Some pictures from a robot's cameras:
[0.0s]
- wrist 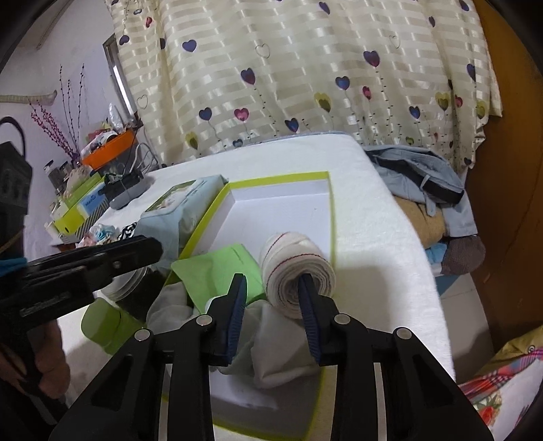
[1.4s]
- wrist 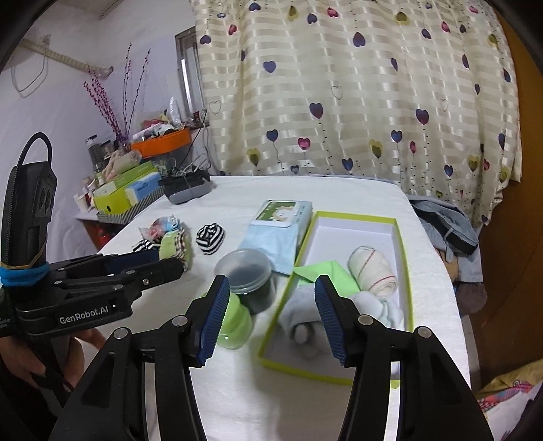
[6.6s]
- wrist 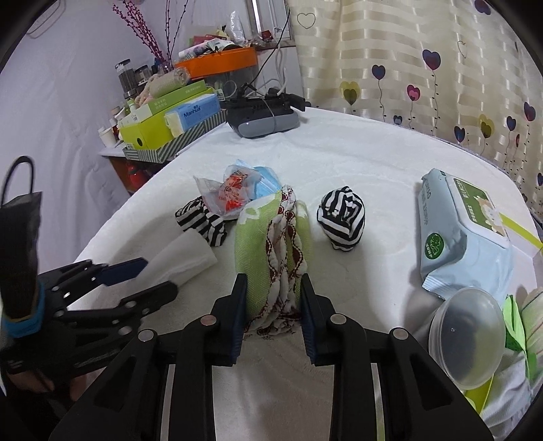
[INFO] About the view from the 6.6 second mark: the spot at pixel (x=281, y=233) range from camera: 4.7 inches
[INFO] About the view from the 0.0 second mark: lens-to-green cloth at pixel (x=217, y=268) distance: 7.8 inches
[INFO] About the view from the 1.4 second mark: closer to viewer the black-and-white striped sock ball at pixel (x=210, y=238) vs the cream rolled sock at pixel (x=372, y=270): the cream rolled sock
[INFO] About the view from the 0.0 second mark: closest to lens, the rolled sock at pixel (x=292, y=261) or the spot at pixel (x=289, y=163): the rolled sock at pixel (x=292, y=261)
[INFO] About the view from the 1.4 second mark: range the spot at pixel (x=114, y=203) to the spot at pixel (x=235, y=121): 20.8 inches
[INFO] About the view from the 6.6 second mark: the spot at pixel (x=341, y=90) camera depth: 18.8 inches
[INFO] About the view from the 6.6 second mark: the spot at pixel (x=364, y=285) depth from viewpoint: 6.4 inches
